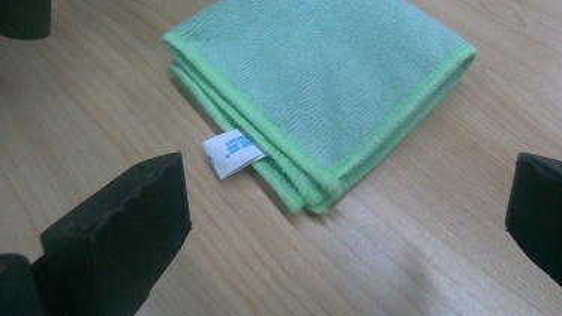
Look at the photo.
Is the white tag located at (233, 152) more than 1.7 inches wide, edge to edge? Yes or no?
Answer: no
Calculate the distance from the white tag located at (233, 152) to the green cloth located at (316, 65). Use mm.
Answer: ~60 millimetres
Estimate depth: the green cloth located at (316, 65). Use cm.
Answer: ~16.6 centimetres
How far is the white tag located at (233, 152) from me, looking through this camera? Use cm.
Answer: ~15.2 centimetres
